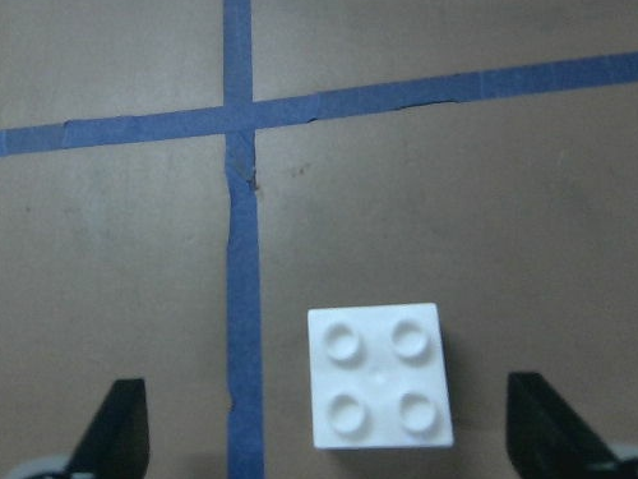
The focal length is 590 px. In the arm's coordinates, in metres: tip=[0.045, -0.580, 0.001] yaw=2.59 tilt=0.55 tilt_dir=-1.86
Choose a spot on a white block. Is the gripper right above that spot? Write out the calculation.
White block: pixel (380, 395)
Spot straight below the gripper: (323, 391)
Error right in the image: about 0.016 m
Error up in the image: about -0.003 m
Image right, in the arm's axes = (cos(yaw), sin(yaw)) = (cos(2.59), sin(2.59)) = (-0.852, 0.524)
Image up, in the arm's axes = (-sin(yaw), cos(yaw)) = (-0.524, -0.852)
Move = error right * image right + error up * image up = 0.016 * (-0.852, 0.524) + (-0.003) * (-0.524, -0.852) = (-0.012, 0.011) m
Target = tip + move = (0.045, -0.580) + (-0.012, 0.011) = (0.033, -0.569) m
Distance to move = sqrt((-0.012)^2 + 0.011^2) = 0.016 m
Lined up (within 0.02 m)? 0.016 < 0.02, so yes
